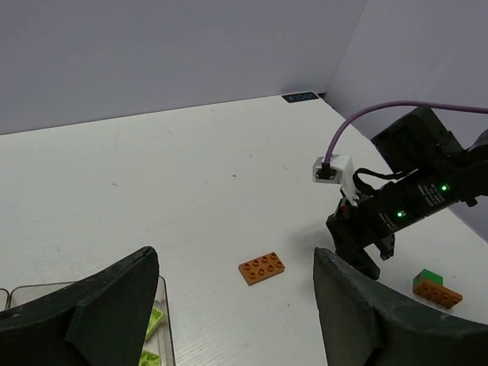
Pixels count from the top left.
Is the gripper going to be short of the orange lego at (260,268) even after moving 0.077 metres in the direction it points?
yes
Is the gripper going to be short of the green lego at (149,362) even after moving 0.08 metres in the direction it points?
no
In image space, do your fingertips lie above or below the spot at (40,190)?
The fingertips appear below the spot at (40,190) in the photo.
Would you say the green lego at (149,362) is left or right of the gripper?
Left, that's it.
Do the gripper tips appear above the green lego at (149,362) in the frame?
Yes.
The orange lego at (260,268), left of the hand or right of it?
Right!
